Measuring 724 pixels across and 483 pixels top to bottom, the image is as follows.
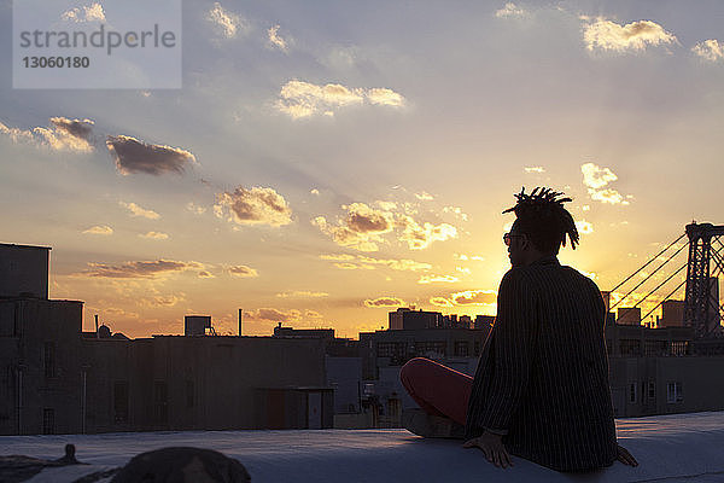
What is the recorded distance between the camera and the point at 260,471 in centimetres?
396

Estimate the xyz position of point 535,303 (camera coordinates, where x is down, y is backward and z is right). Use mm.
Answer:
(366, -4840, 1019)

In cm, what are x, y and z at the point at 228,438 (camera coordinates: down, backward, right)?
(123, -514, -83)

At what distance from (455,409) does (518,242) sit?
1139mm

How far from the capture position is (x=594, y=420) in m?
4.89

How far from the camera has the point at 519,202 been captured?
523 centimetres

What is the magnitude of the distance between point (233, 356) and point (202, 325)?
89.4ft

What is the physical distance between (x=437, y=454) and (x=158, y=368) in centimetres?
4264

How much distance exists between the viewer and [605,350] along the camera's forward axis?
5062 millimetres

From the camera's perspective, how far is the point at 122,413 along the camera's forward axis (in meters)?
44.4

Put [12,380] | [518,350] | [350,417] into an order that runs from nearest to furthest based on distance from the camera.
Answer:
1. [518,350]
2. [12,380]
3. [350,417]

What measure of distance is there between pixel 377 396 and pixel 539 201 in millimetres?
50967

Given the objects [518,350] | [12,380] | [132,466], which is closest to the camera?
[132,466]

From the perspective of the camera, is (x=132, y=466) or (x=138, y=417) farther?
(x=138, y=417)

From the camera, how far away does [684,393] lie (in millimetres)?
54750

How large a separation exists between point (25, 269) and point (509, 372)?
46589mm

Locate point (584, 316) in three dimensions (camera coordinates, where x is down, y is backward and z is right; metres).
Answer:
(0.45, -4.94, 1.34)

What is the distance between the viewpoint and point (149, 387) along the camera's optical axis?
4550 cm

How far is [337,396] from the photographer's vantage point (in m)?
60.0

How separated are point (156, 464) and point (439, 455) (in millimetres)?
1680

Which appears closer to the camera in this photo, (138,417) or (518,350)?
(518,350)

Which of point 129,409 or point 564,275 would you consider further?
point 129,409

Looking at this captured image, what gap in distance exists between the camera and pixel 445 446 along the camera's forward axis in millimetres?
4961
